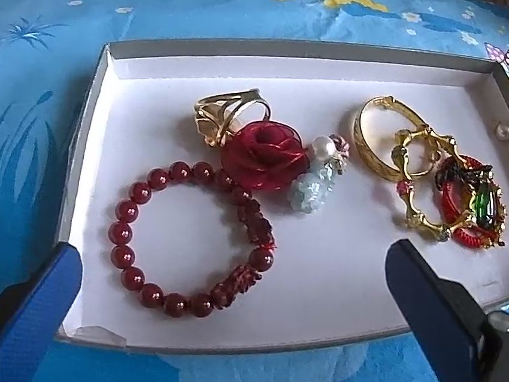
Q1. Does the red fabric rose need to move down or up in the image so that it reaches the shallow white cardboard tray at pixel (323,293)?
A1. down

Q2. Estimate the width of the red fabric rose: is it below 3.4 in? Write 1 for yes and 0 for no.
A2. 1

Q3. The shallow white cardboard tray at pixel (323,293) doesn't move. Which direction in the frame, up or down, does the pearl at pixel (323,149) have to travel to reach it?
A3. down

